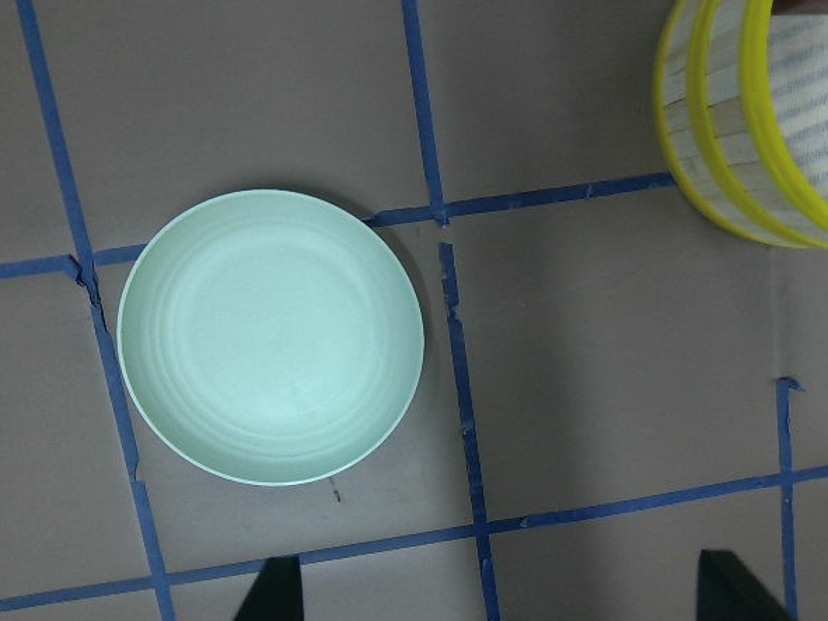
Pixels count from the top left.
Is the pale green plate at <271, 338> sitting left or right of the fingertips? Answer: Left, as far as I can tell.
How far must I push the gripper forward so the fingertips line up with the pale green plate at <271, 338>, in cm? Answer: Still 29.9 centimeters.
